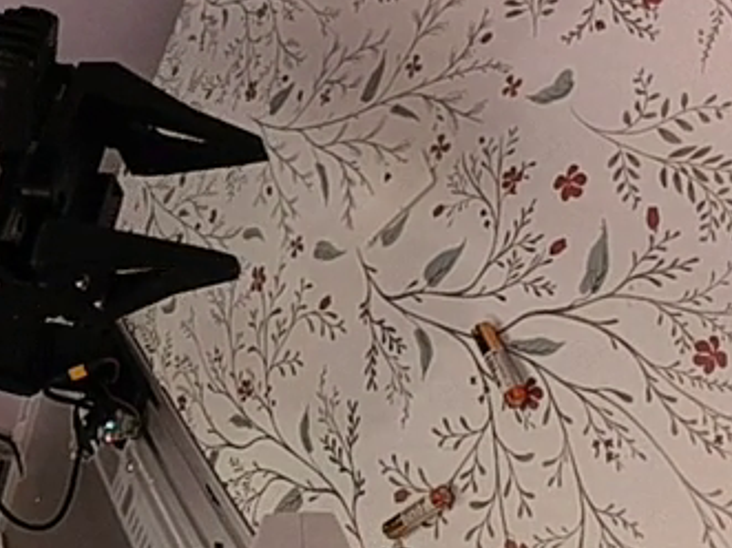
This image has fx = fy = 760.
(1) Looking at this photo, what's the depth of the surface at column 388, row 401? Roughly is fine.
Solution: 0.40 m.
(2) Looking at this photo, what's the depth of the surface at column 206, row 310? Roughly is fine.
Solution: 0.57 m.
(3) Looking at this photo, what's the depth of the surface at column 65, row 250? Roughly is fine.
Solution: 0.27 m.
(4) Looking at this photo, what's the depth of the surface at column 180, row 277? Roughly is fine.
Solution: 0.30 m.
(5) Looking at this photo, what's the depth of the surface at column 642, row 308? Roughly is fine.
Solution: 0.29 m.
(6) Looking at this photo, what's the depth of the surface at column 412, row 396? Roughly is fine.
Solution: 0.39 m.
